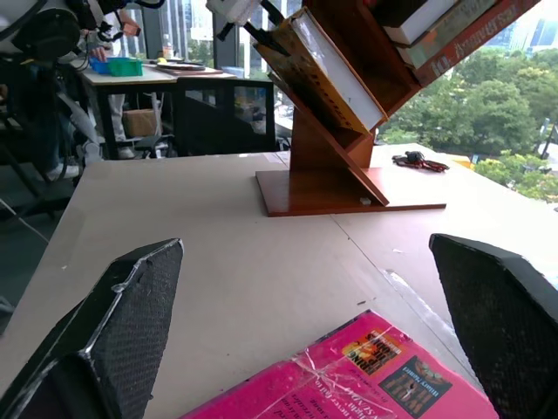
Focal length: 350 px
Q: Find the depth of the spot at pixel [75, 250].
A: 40.8 cm
Q: What's the z-distance of the shelf board seen at [350, 164] from the camera?
A: 52.0 cm
Q: distance camera the book seen at [330, 78]
A: 42.5 cm
Q: Give the 3D distance separating the shelf board seen at [350, 164] and the book seen at [330, 78].
A: 14.1 cm
Q: Please report the distance between the lens and the spot at pixel [527, 280].
A: 6.7 cm
Q: Range to the spot at pixel [44, 291]?
A: 34.5 cm
Q: Which is the far one, the spot at pixel [302, 167] or the spot at pixel [359, 371]?
A: the spot at pixel [302, 167]
Q: What's the camera depth reading for the spot at pixel [299, 155]?
A: 64.5 cm
